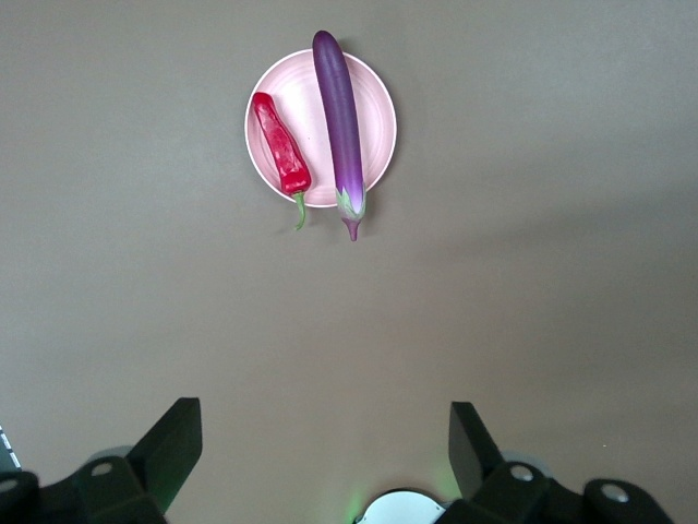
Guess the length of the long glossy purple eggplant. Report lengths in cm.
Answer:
23.1
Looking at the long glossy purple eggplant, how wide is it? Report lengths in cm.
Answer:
3.5
